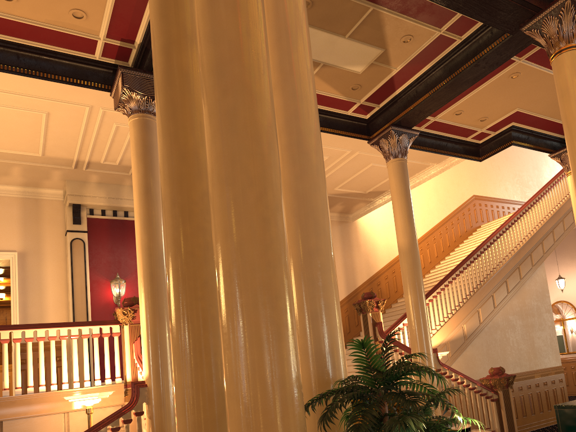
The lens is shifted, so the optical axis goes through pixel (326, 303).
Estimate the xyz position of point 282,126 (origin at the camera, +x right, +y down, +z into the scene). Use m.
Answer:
(-0.33, -1.25, 3.46)

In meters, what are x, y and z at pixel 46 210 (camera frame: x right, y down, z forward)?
(-5.80, -1.92, 10.07)

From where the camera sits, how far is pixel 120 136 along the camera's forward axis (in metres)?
8.39

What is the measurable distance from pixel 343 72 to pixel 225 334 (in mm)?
6143

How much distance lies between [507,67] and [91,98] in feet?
20.6

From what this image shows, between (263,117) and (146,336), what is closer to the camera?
(263,117)

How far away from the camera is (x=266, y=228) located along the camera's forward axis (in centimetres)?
218

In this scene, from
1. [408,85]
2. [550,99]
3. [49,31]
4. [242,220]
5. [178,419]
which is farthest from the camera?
[550,99]

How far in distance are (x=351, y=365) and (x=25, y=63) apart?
831cm

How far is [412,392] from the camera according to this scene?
2.45 meters

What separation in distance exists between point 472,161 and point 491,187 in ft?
4.11

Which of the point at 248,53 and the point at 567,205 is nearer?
the point at 248,53

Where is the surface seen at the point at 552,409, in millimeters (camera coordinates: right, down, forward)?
(5448, 2538, 11703)

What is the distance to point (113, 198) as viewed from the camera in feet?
33.6

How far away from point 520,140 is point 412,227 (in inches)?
136

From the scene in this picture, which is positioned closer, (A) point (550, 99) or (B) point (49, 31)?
(B) point (49, 31)

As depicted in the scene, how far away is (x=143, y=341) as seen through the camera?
5.80 meters

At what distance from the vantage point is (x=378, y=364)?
9.01 feet

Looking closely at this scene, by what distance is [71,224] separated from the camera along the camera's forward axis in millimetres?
9958

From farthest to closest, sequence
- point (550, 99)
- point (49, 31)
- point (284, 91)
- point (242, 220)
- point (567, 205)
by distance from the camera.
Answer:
point (567, 205), point (550, 99), point (49, 31), point (284, 91), point (242, 220)

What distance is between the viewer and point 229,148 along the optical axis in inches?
87.0

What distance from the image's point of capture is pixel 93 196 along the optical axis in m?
10.0

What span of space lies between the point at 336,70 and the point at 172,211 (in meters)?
5.14
